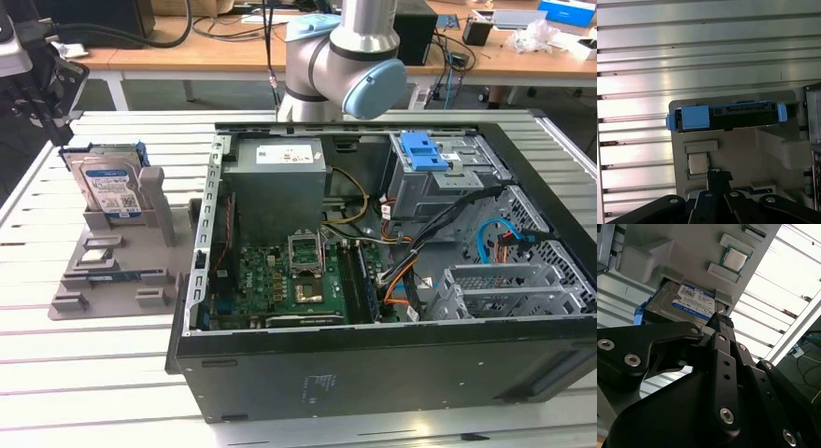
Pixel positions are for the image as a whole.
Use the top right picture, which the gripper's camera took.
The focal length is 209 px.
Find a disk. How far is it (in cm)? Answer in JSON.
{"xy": [726, 118], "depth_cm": 20.4}
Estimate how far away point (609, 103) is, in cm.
35.7
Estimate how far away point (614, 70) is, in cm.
36.1
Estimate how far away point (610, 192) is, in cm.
35.4
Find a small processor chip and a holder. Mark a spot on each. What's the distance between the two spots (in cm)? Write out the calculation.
Small processor chip: pixel (697, 163), depth ≈ 33.9 cm
Holder: pixel (747, 153), depth ≈ 35.0 cm
Difference across the image ≈ 8.5 cm
Depth difference = 35.0 − 33.9 = 1.1 cm
Total distance = √(difference across the image² + depth difference²) = √(8.5² + 1.1²) = 8.6 cm
